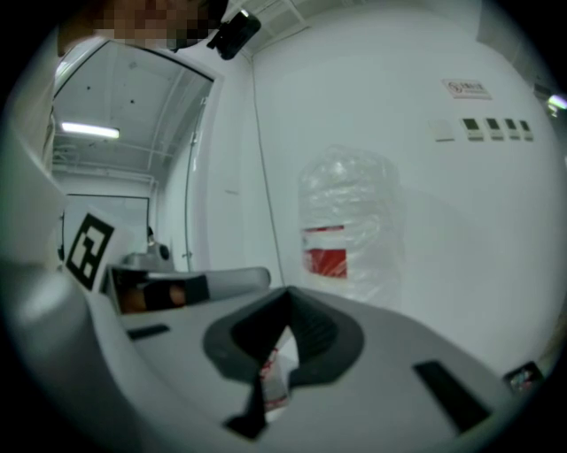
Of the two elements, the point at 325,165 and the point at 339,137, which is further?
the point at 339,137

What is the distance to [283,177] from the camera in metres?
0.586

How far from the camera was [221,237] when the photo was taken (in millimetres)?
642

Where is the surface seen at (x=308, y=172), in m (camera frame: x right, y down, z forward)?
(0.050, -0.115, 0.282)

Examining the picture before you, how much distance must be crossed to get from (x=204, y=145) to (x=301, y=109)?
542mm

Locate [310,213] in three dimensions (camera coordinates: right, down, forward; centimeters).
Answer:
(5.1, -2.2, 27.4)

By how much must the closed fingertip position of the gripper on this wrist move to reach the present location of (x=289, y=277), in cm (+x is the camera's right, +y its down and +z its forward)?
(2.1, 18.2, 45.8)

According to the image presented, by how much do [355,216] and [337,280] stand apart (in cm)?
12.1

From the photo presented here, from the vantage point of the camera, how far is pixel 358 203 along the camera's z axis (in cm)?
20.8

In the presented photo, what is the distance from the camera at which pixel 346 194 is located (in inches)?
8.59

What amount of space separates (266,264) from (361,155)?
0.585 meters

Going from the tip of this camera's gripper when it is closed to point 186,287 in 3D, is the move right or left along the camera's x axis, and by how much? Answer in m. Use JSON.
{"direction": "left", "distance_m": 0.061}

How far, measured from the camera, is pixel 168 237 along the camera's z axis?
2172 mm

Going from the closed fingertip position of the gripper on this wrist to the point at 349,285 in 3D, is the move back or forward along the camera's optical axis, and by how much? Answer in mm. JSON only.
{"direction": "forward", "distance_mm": 107}

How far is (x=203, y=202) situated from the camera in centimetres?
58.7

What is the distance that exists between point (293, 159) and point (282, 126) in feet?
0.732

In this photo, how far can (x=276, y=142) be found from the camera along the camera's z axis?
2.013ft

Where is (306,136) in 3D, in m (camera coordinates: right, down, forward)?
(0.092, -0.385, 0.522)

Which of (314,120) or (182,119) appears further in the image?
(182,119)

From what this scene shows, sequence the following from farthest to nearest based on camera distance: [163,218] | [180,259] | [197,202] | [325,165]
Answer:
[163,218] > [180,259] > [197,202] > [325,165]

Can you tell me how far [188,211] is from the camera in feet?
1.809

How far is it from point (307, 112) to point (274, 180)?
0.366 metres

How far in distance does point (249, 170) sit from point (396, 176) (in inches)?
27.39

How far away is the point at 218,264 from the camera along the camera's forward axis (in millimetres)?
612

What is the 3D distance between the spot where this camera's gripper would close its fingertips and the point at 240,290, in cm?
3.2

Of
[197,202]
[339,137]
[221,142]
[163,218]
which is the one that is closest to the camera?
[339,137]

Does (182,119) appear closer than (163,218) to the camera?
Yes
